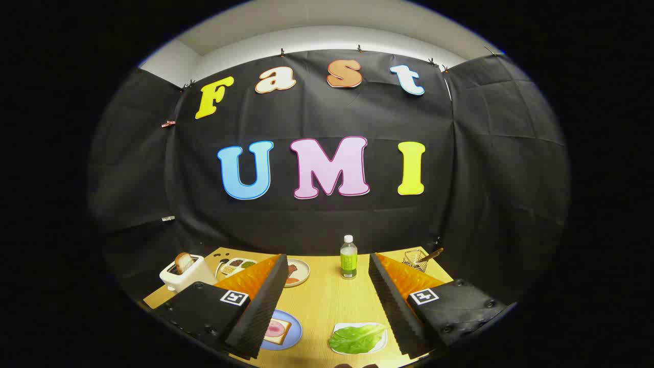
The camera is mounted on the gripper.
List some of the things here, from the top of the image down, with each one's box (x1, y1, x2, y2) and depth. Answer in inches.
1. colorful letter cutout: [327, 60, 362, 88], 27.3 in
2. colorful letter cutout: [390, 65, 425, 96], 27.4 in
3. colorful letter cutout: [255, 66, 296, 94], 27.2 in
4. colorful letter cutout: [195, 76, 234, 120], 26.7 in
5. colorful letter cutout: [290, 136, 369, 199], 30.2 in
6. colorful letter cutout: [217, 141, 273, 200], 29.7 in
7. colorful letter cutout: [398, 142, 425, 195], 30.3 in
8. green labeled bottle: [340, 235, 358, 279], 21.3 in
9. wire basket: [402, 249, 428, 272], 23.1 in
10. white round plate: [285, 258, 310, 287], 24.2 in
11. divided condiment tray: [220, 258, 258, 277], 24.2 in

